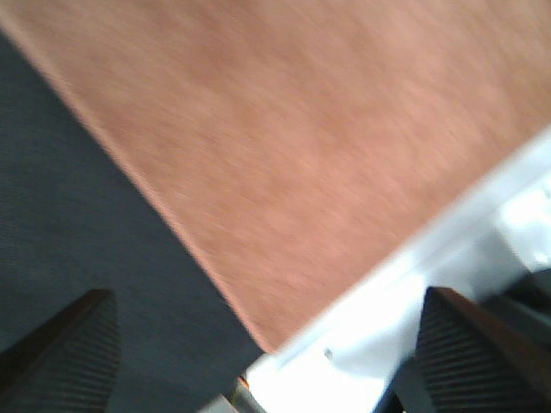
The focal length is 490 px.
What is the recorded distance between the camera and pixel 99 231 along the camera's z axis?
0.836 ft

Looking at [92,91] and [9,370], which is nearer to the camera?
[9,370]

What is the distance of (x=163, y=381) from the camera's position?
11.78 inches

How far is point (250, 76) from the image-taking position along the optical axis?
0.24 metres

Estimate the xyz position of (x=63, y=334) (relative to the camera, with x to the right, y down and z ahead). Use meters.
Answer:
(-0.040, 0.024, 0.092)

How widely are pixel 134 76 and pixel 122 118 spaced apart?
0.02 m

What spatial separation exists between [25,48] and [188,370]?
198mm

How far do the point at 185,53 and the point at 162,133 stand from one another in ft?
0.13

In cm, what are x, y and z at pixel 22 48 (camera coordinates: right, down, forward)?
(-11.2, -7.0, 21.4)

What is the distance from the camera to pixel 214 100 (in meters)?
0.24

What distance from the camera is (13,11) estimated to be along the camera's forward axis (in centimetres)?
20.8

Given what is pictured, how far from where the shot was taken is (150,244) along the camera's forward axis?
0.26 metres

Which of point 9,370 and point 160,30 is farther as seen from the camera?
point 160,30

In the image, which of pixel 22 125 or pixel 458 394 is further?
pixel 22 125

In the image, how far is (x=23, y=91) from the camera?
8.71 inches

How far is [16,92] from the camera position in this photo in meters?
0.22

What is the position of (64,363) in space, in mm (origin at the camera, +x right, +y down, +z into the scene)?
(-39, 29, 91)

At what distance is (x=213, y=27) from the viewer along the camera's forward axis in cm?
22.4

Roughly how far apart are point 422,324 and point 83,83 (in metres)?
0.18

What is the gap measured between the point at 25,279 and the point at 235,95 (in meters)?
0.15

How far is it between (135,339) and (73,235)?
0.240 feet
